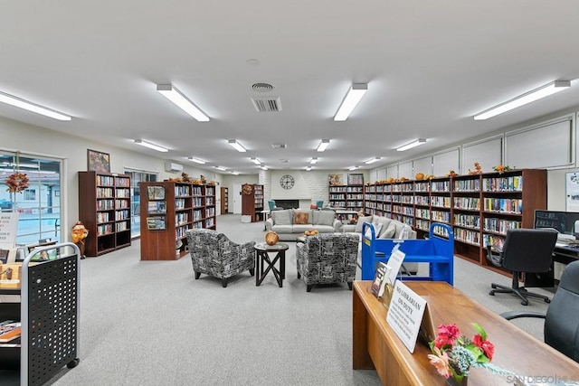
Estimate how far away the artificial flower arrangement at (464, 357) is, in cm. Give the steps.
Edge pixels: (429, 343), (511, 374)
Physical size ≈ 29.2 cm
Size in pixels = √((511 − 429)² + (374 − 343)²) = 88 px
Focal length ≈ 270 px
Depth = focal length × physical size / size in pixels = 270 × 29.2 / 88 = 89.6 cm
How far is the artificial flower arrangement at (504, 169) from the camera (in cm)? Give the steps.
Edge pixels: (492, 168), (514, 167)
Physical size ≈ 38.8 cm
Size in pixels = √((514 − 492)² + (168 − 167)²) = 22 px
Depth = focal length × physical size / size in pixels = 270 × 38.8 / 22 = 476.2 cm
